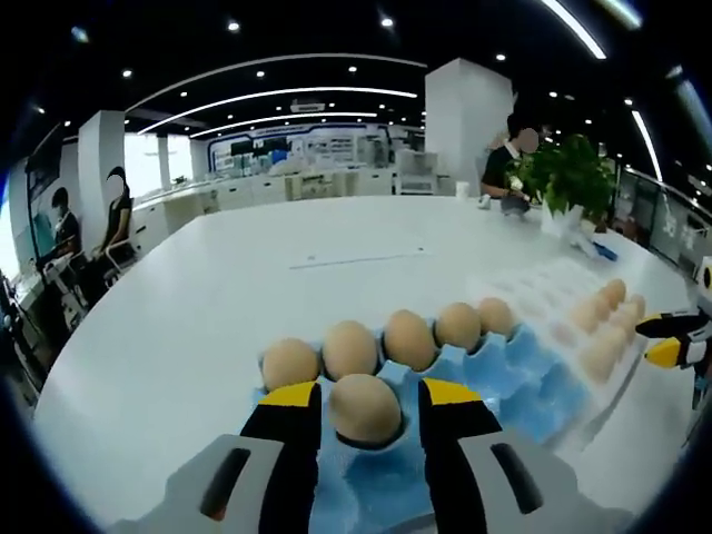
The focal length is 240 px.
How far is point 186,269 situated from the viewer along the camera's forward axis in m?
0.373

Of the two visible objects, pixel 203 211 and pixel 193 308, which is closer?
pixel 193 308

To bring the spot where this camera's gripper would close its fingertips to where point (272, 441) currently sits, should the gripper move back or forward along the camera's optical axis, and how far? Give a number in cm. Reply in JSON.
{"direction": "back", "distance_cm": 6.7}

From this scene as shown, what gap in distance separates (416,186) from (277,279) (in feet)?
8.626

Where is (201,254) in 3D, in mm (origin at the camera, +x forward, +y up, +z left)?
(442, 42, 367)

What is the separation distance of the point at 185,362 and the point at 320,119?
6.642 metres

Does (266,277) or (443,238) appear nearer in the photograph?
(266,277)

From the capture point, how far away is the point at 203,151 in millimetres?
4839

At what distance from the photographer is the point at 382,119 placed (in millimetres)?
5551

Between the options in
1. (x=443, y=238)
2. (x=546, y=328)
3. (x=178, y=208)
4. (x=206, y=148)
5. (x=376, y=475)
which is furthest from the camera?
(x=206, y=148)

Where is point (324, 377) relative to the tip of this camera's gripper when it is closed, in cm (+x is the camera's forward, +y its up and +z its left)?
(2.3, -2.0, 2.4)

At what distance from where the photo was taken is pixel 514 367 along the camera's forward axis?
0.158m

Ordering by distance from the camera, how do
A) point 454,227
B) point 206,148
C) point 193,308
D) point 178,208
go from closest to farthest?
1. point 193,308
2. point 454,227
3. point 178,208
4. point 206,148

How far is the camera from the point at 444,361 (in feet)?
0.512

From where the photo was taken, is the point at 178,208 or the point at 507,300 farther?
the point at 178,208

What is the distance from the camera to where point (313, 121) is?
17.242 feet

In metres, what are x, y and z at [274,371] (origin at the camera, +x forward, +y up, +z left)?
(0.141, -0.066, 0.060)

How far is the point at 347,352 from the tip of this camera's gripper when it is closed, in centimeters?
3.1

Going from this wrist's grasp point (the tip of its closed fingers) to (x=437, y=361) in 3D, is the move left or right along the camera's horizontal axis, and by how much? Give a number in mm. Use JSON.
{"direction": "right", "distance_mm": 56}

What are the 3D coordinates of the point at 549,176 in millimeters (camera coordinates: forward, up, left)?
(477, 274, -526)

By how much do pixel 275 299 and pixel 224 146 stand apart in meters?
6.780

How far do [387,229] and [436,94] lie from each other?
3.733m

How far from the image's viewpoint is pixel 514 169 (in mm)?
629

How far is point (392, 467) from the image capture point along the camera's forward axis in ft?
0.325

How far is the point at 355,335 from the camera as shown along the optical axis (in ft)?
0.532

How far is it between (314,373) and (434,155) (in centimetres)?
307.7

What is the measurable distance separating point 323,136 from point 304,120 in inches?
27.59
